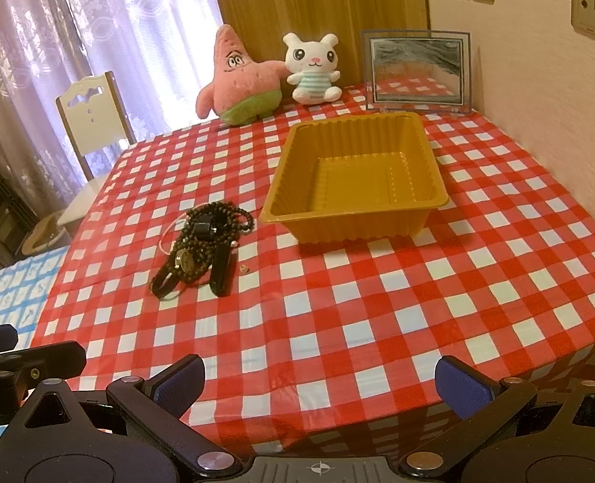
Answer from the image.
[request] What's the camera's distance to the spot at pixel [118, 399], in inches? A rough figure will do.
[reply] roughly 3in
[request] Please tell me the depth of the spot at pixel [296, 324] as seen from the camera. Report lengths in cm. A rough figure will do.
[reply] roughly 36cm
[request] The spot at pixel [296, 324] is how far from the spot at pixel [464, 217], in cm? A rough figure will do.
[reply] roughly 26cm
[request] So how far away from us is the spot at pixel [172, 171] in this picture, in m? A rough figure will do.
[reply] roughly 0.71m
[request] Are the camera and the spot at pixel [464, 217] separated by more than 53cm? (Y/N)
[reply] N
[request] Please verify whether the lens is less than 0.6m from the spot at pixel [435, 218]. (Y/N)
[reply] Y
